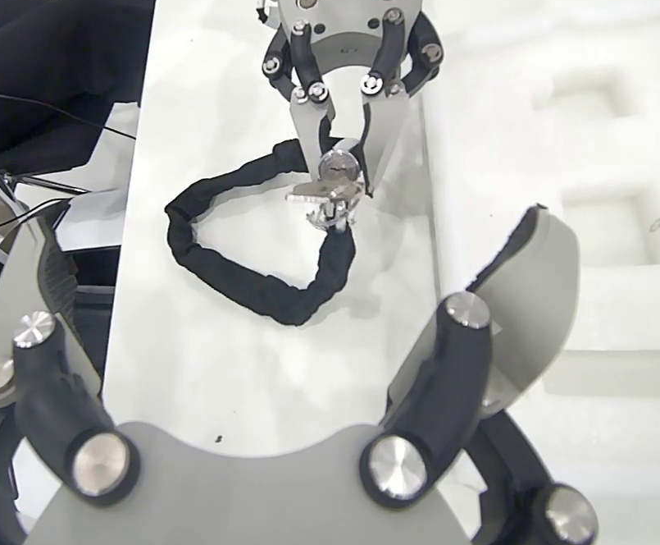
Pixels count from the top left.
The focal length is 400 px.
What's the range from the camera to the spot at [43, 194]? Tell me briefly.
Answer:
79.3 centimetres, roughly.
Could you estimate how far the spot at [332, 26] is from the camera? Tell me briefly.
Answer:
Close to 17.6 centimetres.
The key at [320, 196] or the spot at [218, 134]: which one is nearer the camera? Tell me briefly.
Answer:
Closer: the key at [320, 196]
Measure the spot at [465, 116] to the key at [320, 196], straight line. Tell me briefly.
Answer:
Somewhere around 16.7 centimetres.
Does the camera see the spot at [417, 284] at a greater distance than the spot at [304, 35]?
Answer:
Yep
